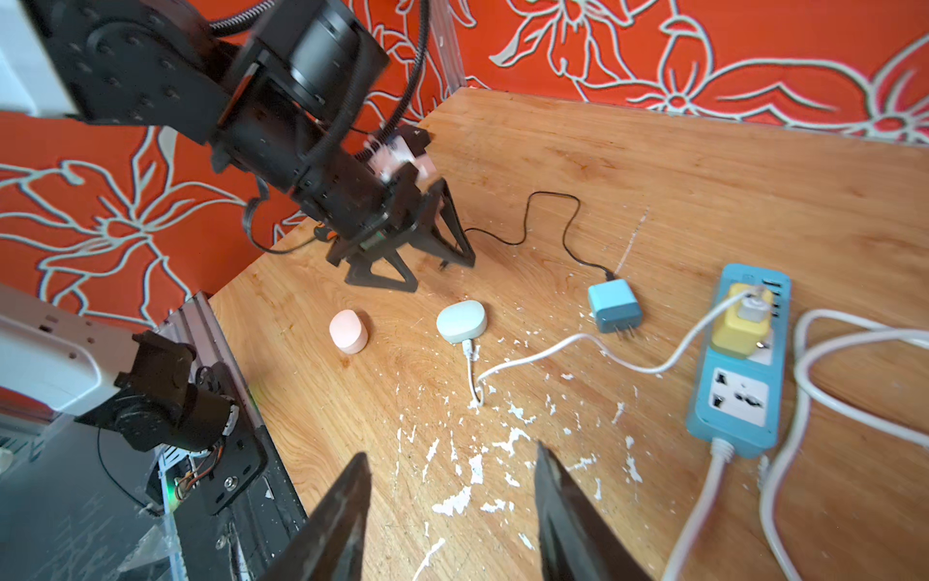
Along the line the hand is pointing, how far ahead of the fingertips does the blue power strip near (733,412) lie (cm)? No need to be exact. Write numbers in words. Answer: Twelve centimetres
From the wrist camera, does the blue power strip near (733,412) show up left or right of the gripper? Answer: Right
